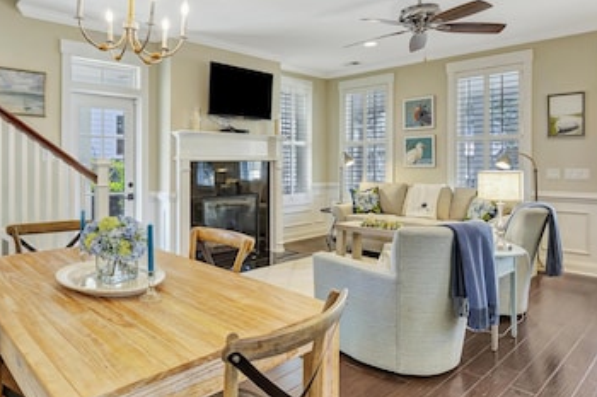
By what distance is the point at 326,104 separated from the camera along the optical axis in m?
7.50

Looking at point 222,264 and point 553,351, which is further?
point 222,264

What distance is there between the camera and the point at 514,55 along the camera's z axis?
5.63 metres

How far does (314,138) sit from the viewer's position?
7.38m

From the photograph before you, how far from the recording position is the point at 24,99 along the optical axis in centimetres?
358

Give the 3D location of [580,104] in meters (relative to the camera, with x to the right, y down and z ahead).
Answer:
(3.02, -1.06, 5.27)

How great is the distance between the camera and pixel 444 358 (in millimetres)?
2775

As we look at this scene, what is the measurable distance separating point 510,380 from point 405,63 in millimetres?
4796

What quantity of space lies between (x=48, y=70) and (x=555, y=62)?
5.53 metres

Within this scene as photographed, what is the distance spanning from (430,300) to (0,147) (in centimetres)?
293

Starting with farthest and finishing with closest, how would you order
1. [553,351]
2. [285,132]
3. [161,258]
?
1. [285,132]
2. [553,351]
3. [161,258]

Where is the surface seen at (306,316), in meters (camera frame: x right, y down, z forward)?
(0.01, 0.38, 1.47)

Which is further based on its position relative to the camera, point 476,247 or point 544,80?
point 544,80

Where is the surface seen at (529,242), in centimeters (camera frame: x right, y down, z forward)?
(183, 34, 393)

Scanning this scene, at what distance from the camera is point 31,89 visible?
11.9 feet

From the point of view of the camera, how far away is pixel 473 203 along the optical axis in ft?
17.7

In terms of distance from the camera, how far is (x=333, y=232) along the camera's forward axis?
5.81 m

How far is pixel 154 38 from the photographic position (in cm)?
467

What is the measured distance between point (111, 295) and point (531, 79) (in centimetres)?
556

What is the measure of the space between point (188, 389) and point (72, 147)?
356 cm

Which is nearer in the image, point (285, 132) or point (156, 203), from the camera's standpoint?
point (156, 203)

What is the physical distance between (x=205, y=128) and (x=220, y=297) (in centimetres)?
381

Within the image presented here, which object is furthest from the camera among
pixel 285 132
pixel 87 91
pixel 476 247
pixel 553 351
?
pixel 285 132
